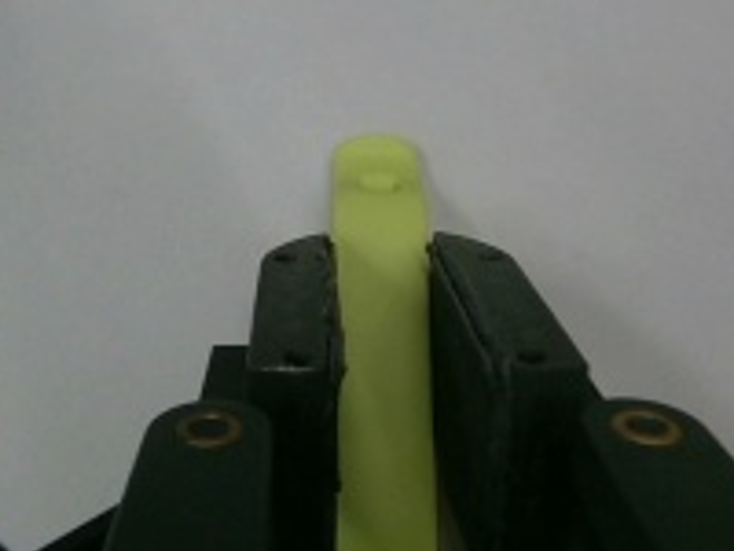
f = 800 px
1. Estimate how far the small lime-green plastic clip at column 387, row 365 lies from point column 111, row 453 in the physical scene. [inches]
~1.9in.
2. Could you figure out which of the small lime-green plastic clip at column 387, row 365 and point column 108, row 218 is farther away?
Point column 108, row 218.
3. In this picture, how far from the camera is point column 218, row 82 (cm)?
~13.1cm.
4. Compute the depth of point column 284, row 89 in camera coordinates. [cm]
~13.0cm.
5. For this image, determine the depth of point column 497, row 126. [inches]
~5.0in.
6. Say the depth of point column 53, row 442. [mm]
~112mm.
